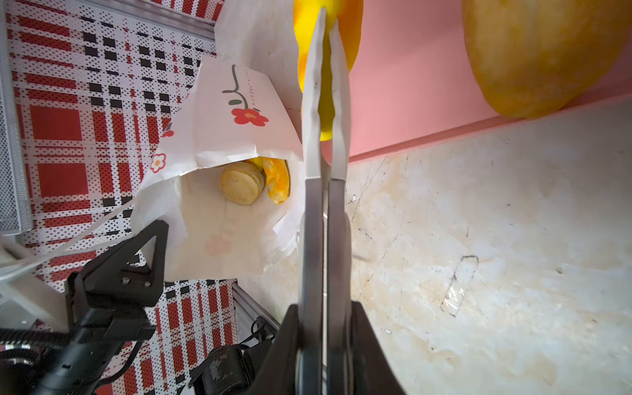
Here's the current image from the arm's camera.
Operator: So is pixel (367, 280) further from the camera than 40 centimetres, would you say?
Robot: No
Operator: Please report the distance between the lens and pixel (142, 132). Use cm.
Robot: Approximately 58.0 centimetres.
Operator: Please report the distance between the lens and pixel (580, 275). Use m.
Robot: It's roughly 0.129 metres from the lens.
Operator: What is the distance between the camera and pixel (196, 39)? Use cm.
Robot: It's 66.4 centimetres away.
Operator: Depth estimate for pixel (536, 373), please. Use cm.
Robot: It's 14.8 centimetres away.
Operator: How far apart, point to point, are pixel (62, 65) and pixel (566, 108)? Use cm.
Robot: approx 83.4 centimetres
